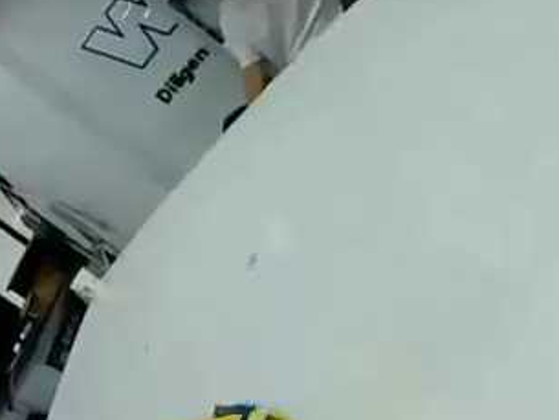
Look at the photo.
Input: From where the camera stands, is the point at (481, 120) or the point at (402, 316) closer?
Output: The point at (402, 316).
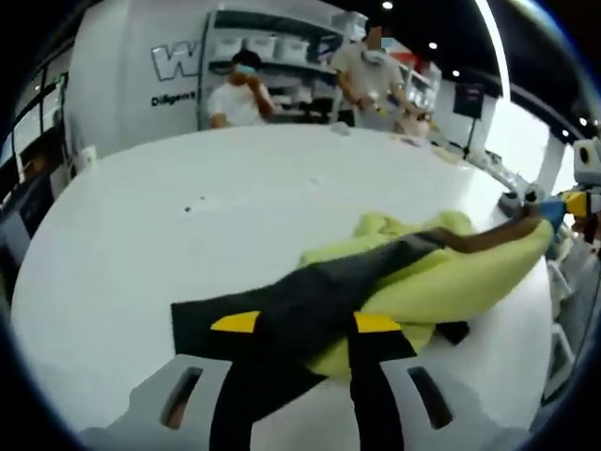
Input: From where the camera stands, is the white round table at pixel (188, 216) or the point at (268, 263) closer?
Output: The point at (268, 263).
